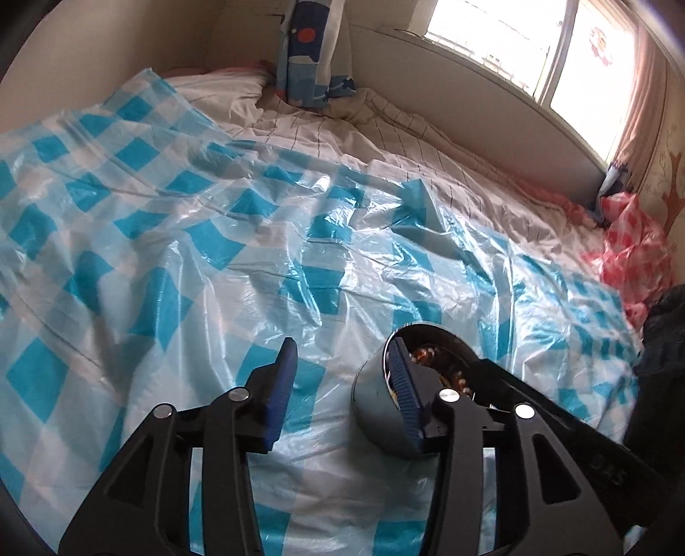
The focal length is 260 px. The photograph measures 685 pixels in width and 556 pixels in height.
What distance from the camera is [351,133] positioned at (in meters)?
0.650

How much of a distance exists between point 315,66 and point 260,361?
79.0cm

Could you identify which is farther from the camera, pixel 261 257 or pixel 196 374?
pixel 261 257

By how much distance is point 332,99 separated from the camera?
72.3 centimetres

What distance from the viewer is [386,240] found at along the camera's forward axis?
353 mm

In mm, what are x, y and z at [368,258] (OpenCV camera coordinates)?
(32, -23, 303)

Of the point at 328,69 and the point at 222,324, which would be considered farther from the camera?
the point at 328,69

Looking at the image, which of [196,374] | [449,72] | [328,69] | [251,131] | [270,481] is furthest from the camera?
[449,72]

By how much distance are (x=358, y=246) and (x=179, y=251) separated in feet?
0.658

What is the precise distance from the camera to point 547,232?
62.5 centimetres

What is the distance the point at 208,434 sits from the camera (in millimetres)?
55

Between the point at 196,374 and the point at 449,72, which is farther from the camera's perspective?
the point at 449,72

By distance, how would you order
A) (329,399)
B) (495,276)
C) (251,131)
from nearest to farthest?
(329,399), (495,276), (251,131)

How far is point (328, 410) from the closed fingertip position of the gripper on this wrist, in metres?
0.062

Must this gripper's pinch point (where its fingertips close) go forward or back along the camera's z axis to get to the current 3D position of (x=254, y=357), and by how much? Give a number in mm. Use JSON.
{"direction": "forward", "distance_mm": 38}

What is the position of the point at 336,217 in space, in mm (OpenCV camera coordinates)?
(-6, -85, 356)

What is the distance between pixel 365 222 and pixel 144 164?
1.122ft

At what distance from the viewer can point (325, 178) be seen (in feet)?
1.423

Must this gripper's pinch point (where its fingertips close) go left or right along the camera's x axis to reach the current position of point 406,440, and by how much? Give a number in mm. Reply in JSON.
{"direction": "right", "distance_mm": 41}

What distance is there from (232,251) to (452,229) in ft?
1.104

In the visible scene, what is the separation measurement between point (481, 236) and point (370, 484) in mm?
434

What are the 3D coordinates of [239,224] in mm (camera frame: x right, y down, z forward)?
(-116, -62, 283)

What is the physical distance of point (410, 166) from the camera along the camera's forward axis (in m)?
0.586

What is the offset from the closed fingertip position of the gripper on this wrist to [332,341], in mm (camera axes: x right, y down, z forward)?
(-7, 14, 72)

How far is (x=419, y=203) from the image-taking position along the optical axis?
0.420 m

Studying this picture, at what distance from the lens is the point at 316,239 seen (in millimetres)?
303

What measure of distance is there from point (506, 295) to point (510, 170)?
85.1 cm
